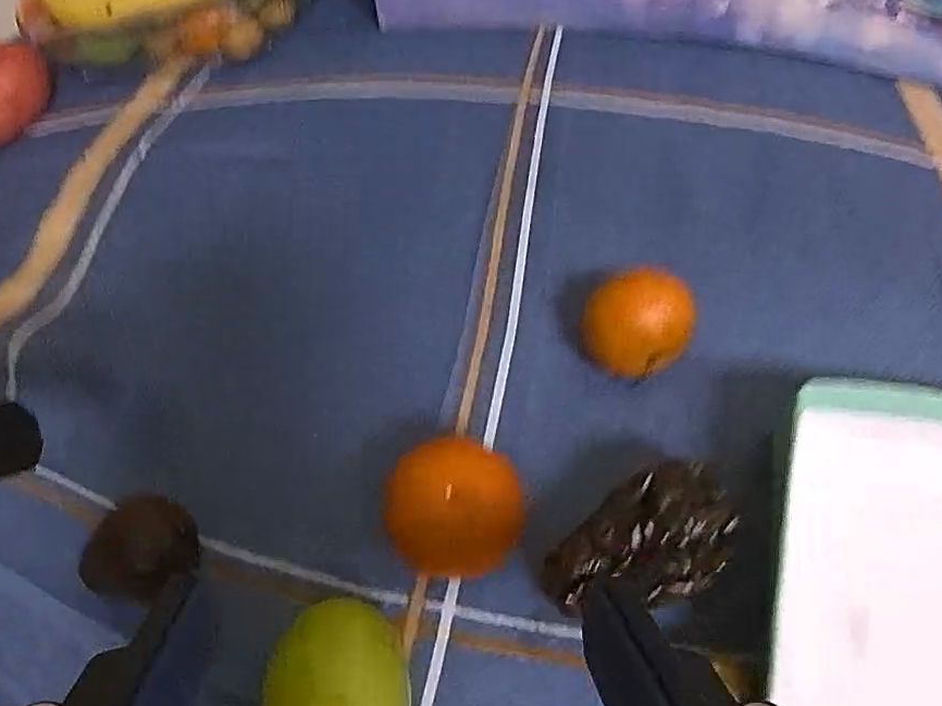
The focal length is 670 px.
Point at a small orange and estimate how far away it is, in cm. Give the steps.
Location: (453, 499)
Endpoints: (453, 436), (453, 576)
Size in pixels = 576 - 436 = 140 px
Physical size ≈ 3.7 cm
Depth = focal length × physical size / size in pixels = 670 × 3.7 / 140 = 17.7 cm
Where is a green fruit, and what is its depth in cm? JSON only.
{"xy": [338, 671], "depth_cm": 15.0}
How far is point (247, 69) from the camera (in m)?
0.34
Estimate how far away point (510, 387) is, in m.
0.21
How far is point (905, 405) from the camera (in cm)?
15.3
